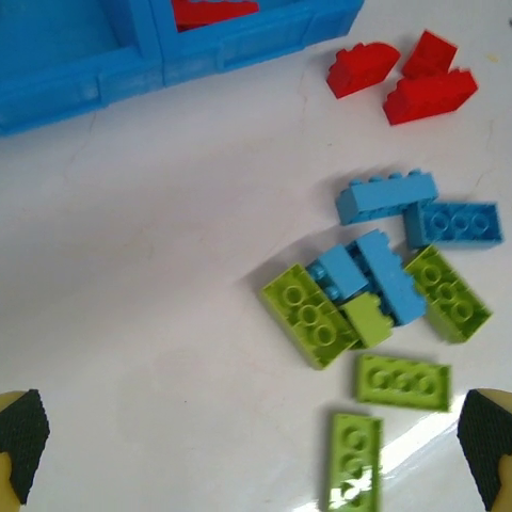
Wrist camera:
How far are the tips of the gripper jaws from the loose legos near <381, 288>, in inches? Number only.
7.8
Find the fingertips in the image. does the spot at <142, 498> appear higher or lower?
lower
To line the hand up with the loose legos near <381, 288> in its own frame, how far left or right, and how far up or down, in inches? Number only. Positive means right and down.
3.4, 2.5
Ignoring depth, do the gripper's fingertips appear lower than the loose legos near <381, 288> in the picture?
yes
